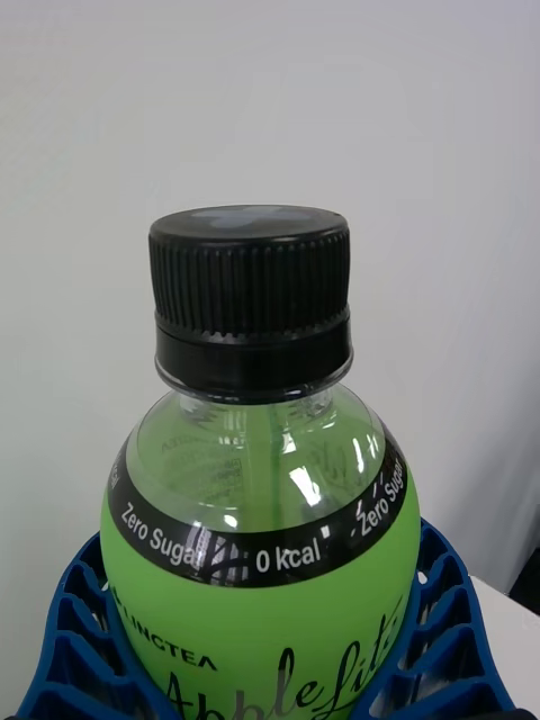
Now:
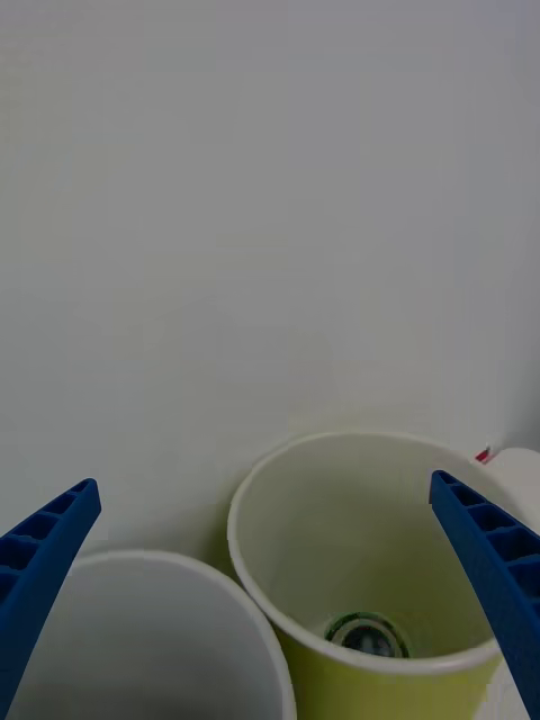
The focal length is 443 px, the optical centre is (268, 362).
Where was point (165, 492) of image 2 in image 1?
out of view
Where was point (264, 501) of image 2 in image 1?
out of view
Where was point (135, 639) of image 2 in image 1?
out of view
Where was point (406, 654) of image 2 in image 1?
out of view
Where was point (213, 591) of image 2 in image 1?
out of view
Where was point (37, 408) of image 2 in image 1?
out of view
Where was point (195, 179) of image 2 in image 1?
out of view
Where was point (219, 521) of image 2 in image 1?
out of view
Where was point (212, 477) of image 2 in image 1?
out of view
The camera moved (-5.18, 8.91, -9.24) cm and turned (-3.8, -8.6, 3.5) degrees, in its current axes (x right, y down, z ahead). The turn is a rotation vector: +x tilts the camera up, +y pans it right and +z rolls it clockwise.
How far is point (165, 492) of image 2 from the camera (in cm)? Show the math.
Same point in image 1: out of view, so can't triangulate
Depth by eye ≈ 32.1 cm
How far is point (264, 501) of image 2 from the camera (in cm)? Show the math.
Same point in image 1: out of view, so can't triangulate
Depth by eye ≈ 35.7 cm
